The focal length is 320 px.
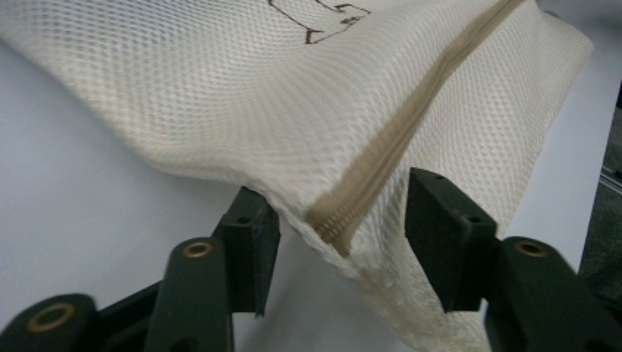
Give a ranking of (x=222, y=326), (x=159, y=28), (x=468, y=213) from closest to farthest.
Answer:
(x=222, y=326)
(x=468, y=213)
(x=159, y=28)

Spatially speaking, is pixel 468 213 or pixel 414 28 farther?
pixel 414 28

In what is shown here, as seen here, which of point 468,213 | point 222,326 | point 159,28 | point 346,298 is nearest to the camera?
point 222,326

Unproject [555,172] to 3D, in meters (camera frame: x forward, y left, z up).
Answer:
(0.182, -0.141, 0.002)

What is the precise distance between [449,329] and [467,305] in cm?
3.1

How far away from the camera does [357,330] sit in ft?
0.32

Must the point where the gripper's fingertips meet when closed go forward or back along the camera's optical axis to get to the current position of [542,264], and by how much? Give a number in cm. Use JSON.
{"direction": "back", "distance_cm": 5.1}

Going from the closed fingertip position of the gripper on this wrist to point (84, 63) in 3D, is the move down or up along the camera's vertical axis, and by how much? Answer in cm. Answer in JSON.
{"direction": "up", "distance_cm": 5.2}

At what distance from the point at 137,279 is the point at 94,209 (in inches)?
1.40

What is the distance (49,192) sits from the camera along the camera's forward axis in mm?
126

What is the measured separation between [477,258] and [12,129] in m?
0.19

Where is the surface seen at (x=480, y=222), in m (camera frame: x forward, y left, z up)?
(0.070, -0.037, -0.010)

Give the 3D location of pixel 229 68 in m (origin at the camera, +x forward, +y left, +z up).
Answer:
(0.169, 0.044, 0.058)

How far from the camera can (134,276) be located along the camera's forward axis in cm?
11.5

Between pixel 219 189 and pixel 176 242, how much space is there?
0.03 m

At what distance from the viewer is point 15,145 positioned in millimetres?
135

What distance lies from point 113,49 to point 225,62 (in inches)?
2.07

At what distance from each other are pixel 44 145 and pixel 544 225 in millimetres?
239

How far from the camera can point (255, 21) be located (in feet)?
0.60

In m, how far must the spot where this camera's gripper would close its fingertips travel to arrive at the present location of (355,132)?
0.03

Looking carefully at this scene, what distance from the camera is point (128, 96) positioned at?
132 mm

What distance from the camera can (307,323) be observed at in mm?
116

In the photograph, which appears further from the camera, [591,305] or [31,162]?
[31,162]

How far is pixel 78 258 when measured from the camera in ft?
0.38

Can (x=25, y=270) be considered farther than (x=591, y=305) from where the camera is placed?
Yes

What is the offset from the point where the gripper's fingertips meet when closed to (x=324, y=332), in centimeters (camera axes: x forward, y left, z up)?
(0.2, 0.5, -4.9)

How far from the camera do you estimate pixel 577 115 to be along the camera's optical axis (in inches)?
8.42
